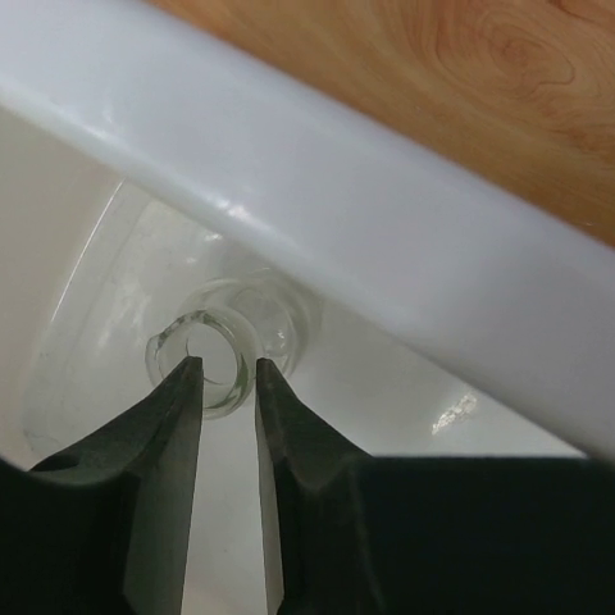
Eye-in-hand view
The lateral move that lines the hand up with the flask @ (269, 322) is 1.5 cm right.
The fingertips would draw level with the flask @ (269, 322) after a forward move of 4.6 cm.
